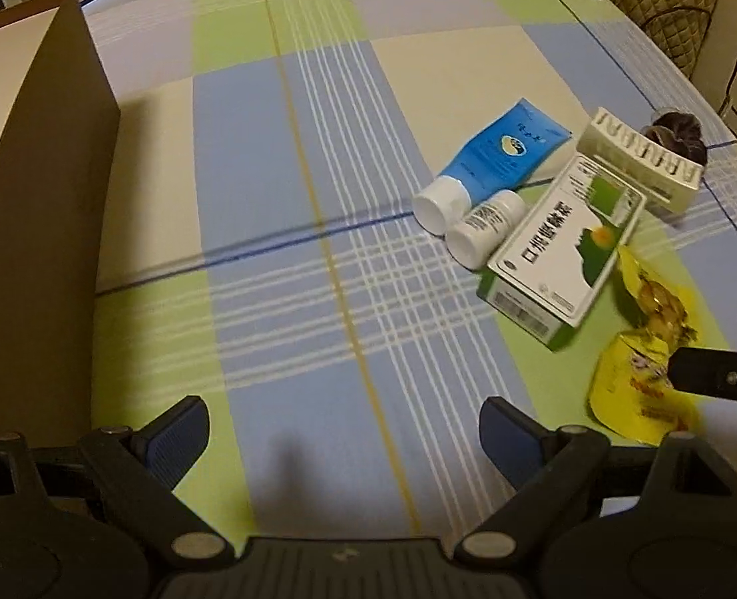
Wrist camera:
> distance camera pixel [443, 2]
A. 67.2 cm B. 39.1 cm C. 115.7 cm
B. 39.1 cm
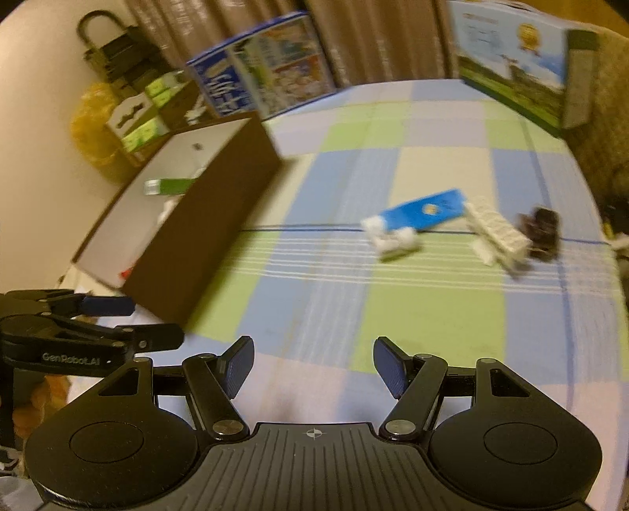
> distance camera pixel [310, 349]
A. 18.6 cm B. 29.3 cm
B. 29.3 cm
